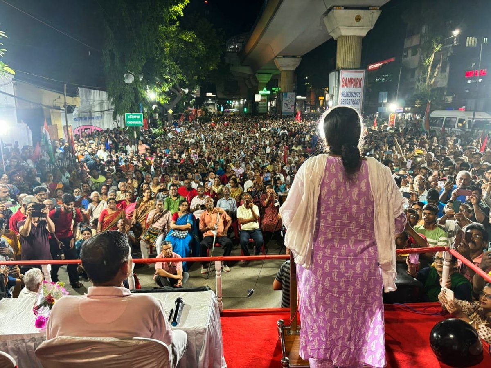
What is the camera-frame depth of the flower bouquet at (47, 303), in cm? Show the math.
Edges: (64, 283), (35, 326)
True span across the view ≈ 37.7 cm
Apparent span = sqrt((64 - 35)^2 + (326 - 283)^2) = 52 px
Focal length ≈ 330 px
Depth = focal length * true span / apparent span = 330 * 37.7 / 52 = 239.3 cm
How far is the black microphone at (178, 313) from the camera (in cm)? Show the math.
Edges: (180, 297), (172, 326)
True span across the view ≈ 21.6 cm
Apparent span = sqrt((180 - 172)^2 + (326 - 297)^2) = 30 px
Depth = focal length * true span / apparent span = 330 * 21.6 / 30 = 237.6 cm
